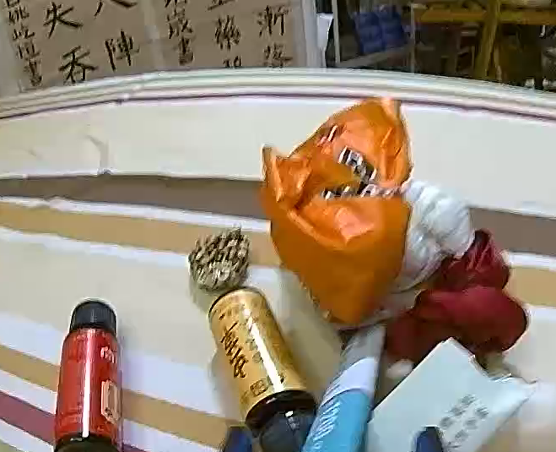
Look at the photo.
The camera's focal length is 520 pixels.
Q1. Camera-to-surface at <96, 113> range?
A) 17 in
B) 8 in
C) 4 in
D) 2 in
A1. A) 17 in

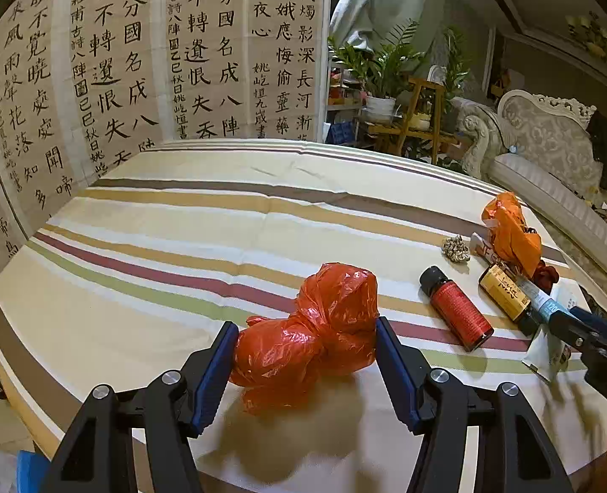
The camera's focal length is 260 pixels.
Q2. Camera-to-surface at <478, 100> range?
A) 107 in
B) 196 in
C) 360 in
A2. A) 107 in

